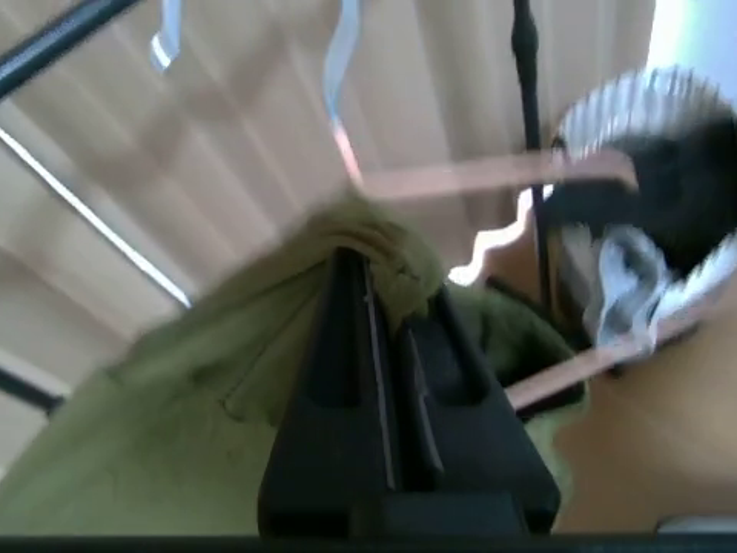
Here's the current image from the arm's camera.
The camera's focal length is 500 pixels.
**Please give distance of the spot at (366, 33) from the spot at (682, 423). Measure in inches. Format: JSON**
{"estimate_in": 39.9}

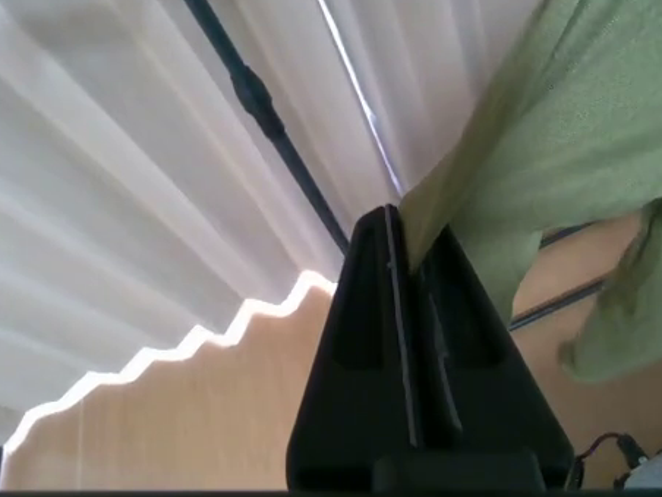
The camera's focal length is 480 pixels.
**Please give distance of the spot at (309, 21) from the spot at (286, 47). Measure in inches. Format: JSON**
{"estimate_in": 2.6}

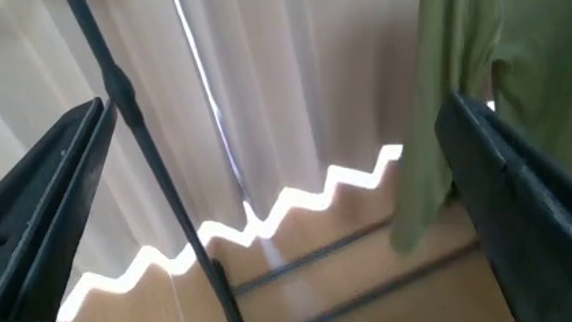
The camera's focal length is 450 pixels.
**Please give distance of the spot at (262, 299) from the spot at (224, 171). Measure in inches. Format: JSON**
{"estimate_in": 14.4}

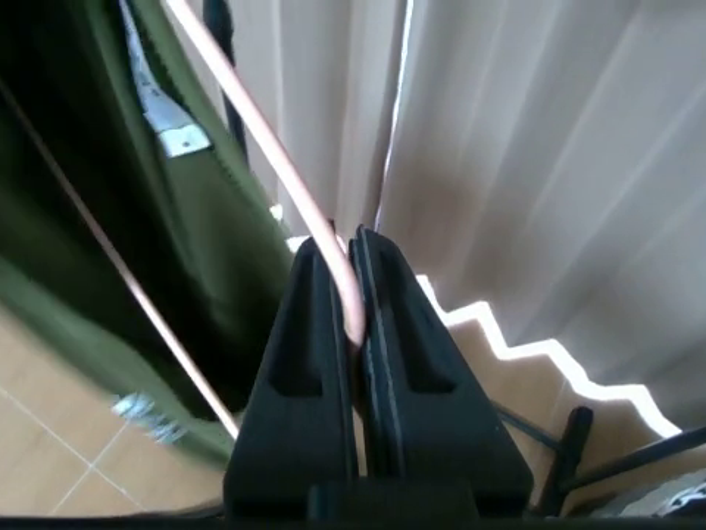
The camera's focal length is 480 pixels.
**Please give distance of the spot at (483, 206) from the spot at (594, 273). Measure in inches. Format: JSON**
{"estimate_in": 9.1}

